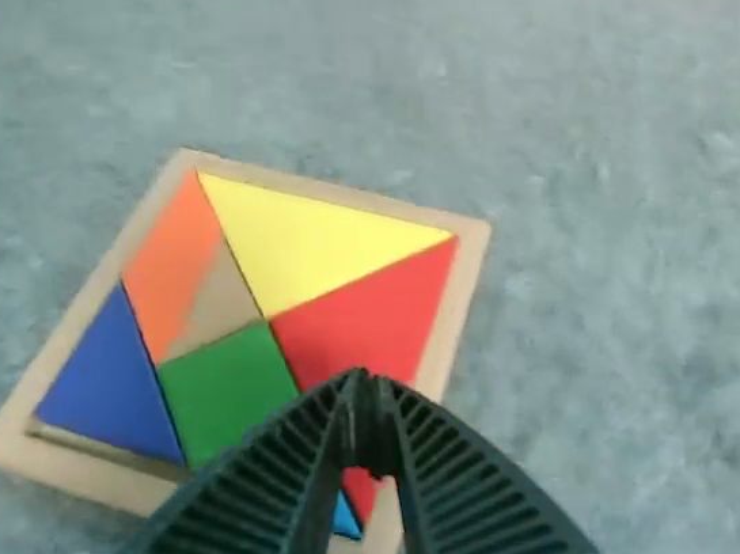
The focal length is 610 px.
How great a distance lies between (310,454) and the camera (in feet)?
0.336

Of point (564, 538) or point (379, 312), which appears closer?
point (564, 538)

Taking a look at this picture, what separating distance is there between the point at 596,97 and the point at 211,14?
0.184 m

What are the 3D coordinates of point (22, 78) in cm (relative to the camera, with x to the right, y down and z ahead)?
(-15.0, -8.6, 27.5)

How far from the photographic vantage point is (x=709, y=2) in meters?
0.300

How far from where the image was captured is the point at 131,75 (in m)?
0.275

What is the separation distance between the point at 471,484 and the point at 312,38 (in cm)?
24.6

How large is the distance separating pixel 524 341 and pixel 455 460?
0.364 ft

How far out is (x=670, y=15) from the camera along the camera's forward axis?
11.60 inches

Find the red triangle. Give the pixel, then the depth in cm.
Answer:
[368, 327], 19.5 cm

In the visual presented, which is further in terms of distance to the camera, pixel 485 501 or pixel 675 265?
pixel 675 265

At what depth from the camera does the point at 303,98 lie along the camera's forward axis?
0.874 feet

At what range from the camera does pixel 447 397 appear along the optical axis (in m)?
0.191

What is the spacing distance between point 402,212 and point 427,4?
0.455ft

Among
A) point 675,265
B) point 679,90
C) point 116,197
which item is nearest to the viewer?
point 675,265

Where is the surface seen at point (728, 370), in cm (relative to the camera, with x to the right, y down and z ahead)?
(11.6, 3.0, 19.3)

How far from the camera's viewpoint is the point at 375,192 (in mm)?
237

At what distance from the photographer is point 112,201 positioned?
0.237m
